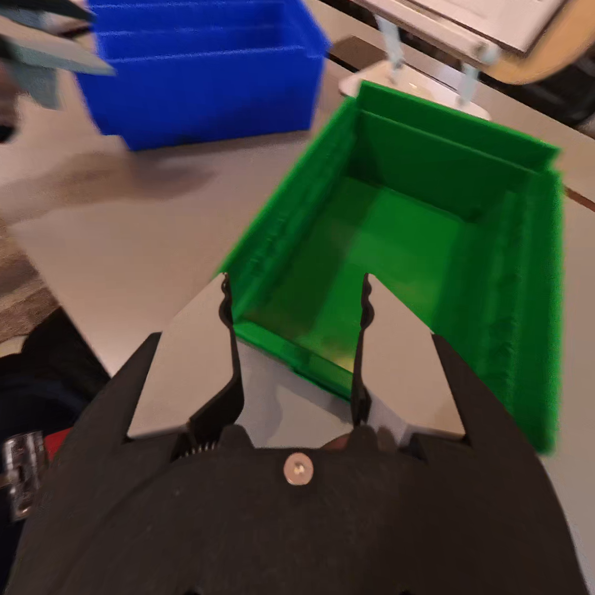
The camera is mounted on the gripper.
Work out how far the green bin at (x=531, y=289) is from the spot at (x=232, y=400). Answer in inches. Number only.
8.8
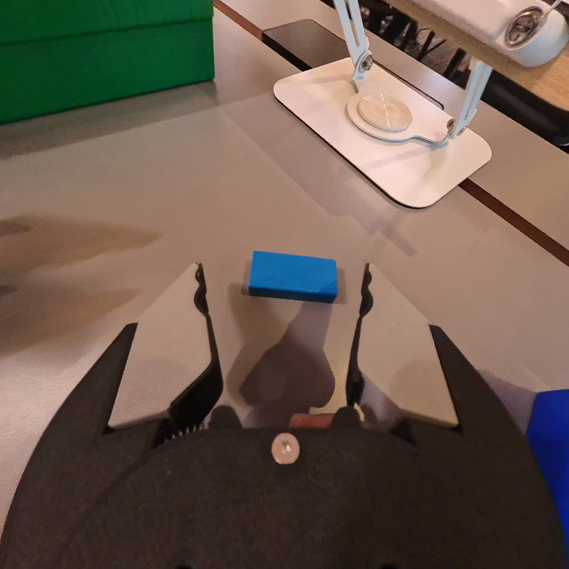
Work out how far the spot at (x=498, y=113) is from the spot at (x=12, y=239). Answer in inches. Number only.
20.9
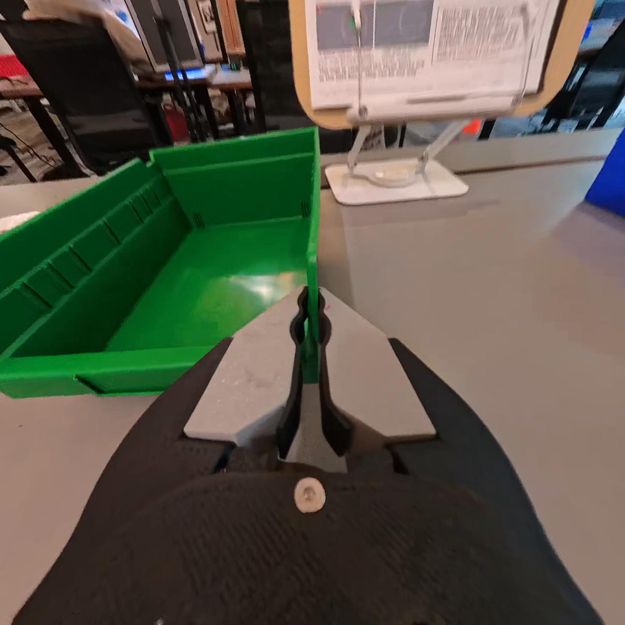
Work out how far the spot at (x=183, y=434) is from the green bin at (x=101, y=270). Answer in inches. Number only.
9.4
